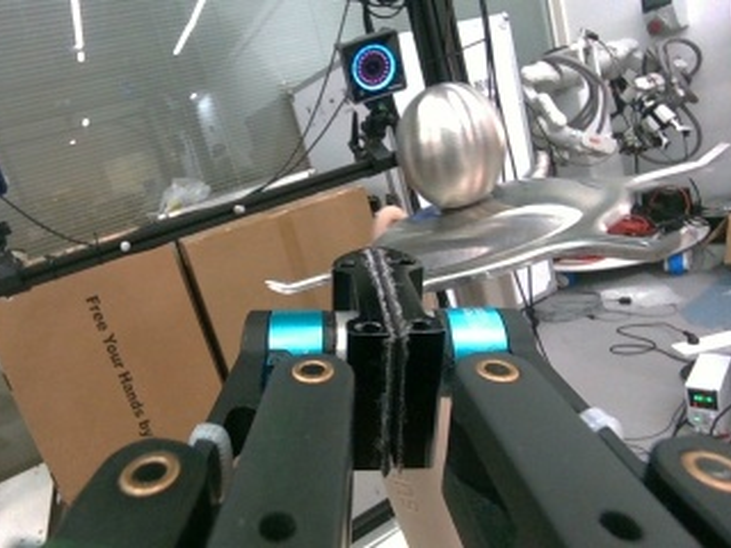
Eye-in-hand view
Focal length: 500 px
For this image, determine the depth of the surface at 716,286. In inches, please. Roughly 92.5 in from the viewpoint.
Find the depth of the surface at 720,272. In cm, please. Around 247.5 cm.
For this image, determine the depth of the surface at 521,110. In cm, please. It's about 230.2 cm away.
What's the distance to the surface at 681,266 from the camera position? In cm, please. Maybe 260.4 cm.
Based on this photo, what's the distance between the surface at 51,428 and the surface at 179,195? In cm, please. About 99.4 cm apart.
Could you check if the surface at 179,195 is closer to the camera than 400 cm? Yes
